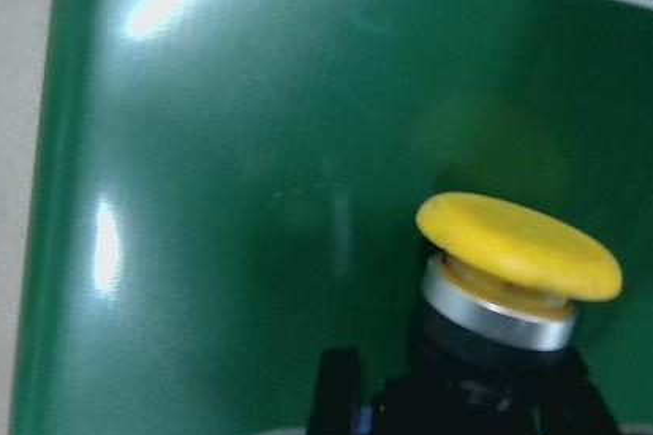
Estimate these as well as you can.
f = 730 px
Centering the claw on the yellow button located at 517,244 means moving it 1.1 centimeters right and 3.8 centimeters up.
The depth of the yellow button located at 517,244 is 13.6 centimeters.
